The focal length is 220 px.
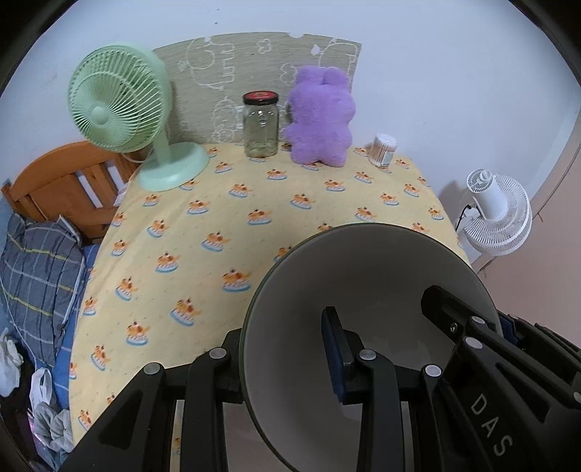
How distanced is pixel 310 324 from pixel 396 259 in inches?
2.40

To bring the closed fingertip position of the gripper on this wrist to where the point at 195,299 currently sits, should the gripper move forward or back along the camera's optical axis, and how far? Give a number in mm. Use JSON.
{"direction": "forward", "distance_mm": 143}

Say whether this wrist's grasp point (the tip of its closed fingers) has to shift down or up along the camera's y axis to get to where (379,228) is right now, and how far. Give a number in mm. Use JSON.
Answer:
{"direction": "up", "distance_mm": 48}

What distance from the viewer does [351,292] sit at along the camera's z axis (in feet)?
0.416

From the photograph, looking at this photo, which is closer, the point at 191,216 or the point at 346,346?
the point at 346,346

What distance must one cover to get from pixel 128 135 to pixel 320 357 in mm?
389

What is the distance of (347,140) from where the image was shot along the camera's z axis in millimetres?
407

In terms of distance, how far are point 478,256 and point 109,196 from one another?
6.011 feet

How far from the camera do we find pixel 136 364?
0.212 metres

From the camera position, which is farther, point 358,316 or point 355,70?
point 355,70

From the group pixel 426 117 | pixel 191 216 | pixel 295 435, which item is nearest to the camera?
pixel 295 435

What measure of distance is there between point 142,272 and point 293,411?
12.14 inches

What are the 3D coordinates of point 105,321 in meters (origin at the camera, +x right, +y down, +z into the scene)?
(-0.278, 0.101, 0.233)

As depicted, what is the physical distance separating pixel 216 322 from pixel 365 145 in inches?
21.34

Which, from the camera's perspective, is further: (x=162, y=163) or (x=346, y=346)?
(x=162, y=163)

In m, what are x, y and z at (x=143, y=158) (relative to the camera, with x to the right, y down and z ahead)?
(-0.420, -0.268, 0.483)

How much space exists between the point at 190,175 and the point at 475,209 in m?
0.779

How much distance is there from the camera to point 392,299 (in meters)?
0.126

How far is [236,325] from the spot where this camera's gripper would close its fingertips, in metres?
0.157

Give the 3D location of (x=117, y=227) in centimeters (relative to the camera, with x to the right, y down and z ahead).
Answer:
(-33.3, -5.0, 32.6)

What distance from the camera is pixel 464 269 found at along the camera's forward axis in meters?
0.095

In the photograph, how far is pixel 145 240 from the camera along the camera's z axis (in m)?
0.317

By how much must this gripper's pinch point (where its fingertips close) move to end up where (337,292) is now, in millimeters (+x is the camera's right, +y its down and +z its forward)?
(26, -13, -6)

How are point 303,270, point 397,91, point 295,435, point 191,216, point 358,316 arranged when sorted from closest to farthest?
point 295,435
point 303,270
point 358,316
point 191,216
point 397,91

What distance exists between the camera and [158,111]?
23.8 cm

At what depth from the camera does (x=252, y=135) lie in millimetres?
402

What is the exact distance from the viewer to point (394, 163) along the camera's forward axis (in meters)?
0.498
